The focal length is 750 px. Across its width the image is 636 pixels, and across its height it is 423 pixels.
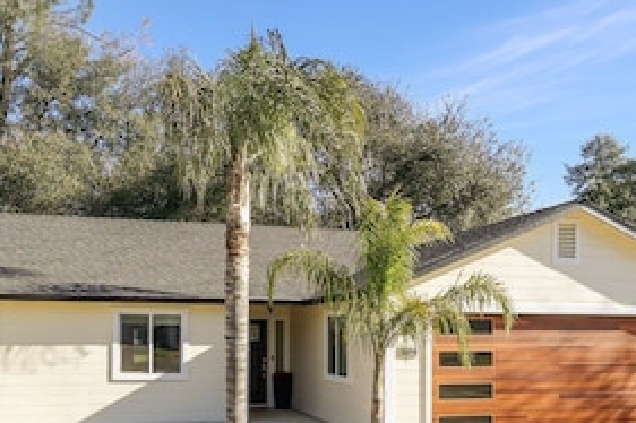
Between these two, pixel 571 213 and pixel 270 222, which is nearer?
pixel 571 213

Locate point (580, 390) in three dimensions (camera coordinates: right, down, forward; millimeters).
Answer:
(4615, 3164, 13053)

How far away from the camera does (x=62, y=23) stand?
27.4m

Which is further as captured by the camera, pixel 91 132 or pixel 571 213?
pixel 91 132

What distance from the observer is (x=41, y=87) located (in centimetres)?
2637

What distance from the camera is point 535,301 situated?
12849 millimetres

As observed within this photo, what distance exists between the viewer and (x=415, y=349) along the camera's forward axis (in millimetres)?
12066

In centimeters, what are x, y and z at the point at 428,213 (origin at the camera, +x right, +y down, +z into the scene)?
(393, 17, 2704)

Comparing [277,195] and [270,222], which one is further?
[270,222]

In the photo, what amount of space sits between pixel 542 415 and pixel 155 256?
8202mm

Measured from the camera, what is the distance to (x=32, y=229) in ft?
52.2

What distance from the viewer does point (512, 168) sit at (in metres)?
27.6

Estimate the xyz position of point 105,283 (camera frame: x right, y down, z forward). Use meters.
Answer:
(-3.99, 1.37, 13.83)

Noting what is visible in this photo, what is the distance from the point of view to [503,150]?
2788 cm

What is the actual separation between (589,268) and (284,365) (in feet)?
22.5

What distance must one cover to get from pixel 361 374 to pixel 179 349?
3.69 m

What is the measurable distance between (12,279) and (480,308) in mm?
8258

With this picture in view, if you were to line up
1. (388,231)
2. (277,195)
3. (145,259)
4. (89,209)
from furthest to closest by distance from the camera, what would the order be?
1. (89,209)
2. (145,259)
3. (277,195)
4. (388,231)

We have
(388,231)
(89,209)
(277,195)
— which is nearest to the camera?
(388,231)

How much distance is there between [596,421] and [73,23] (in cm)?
2251

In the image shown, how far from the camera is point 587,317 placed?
1324 centimetres

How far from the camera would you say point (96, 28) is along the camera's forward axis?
27868 millimetres

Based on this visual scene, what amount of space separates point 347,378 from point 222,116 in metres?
5.25
